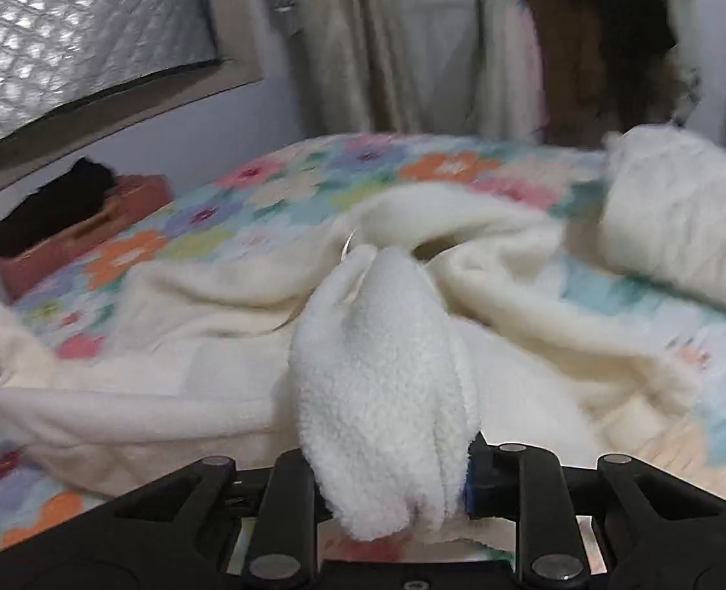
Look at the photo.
1. How far is point (298, 103) to point (346, 89) in inches? Roughly is fine.
14 in
2. Compare the depth of point (346, 89) and point (627, 127); which is closer to the camera?
Point (627, 127)
3. Point (298, 103) closer than 50 in to the lens? Write 1 for yes and 0 for no.
0
4. Which is at a greater distance from the camera, point (604, 265) or point (701, 11)?
Point (701, 11)
5. Ranking point (257, 484) and point (417, 100) by distance from the camera, which comes out farther?
Point (417, 100)
